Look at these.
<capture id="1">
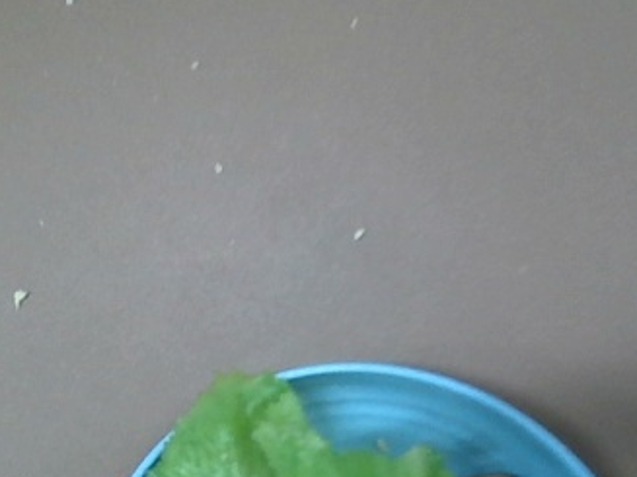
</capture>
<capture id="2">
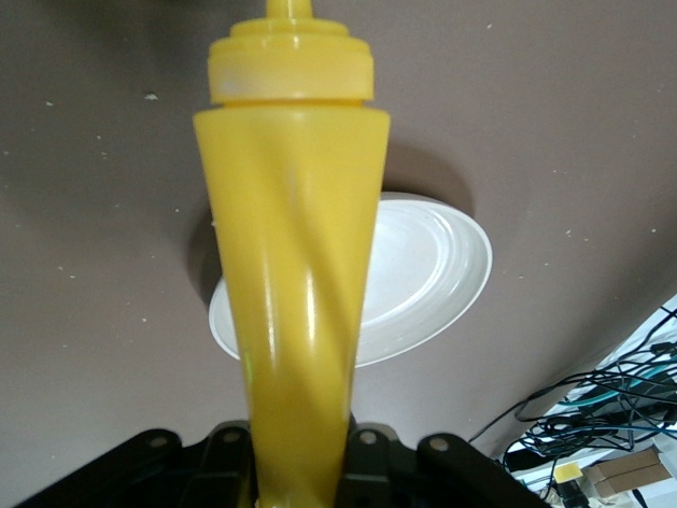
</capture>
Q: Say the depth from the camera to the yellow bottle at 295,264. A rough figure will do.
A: About 7 centimetres.
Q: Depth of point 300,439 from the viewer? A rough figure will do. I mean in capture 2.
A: About 9 centimetres.
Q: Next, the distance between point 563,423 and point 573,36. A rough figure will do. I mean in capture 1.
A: About 14 centimetres.
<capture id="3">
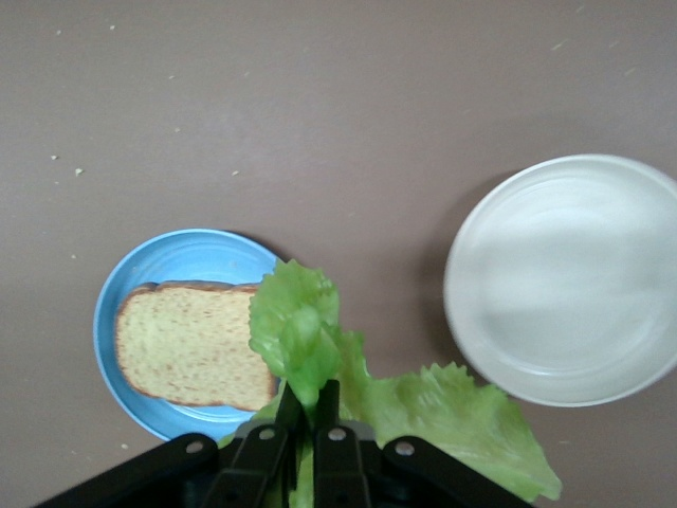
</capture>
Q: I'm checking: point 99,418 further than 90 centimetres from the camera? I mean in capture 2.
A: No.
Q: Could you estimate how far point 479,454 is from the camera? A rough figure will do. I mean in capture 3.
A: About 16 centimetres.
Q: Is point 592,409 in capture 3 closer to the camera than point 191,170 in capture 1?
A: No.
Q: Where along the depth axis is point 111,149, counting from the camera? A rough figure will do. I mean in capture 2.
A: About 20 centimetres.
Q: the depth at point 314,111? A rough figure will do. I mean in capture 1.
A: About 30 centimetres.
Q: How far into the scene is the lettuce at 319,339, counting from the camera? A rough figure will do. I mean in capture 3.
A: About 15 centimetres.
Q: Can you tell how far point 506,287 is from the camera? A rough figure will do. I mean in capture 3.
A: About 34 centimetres.
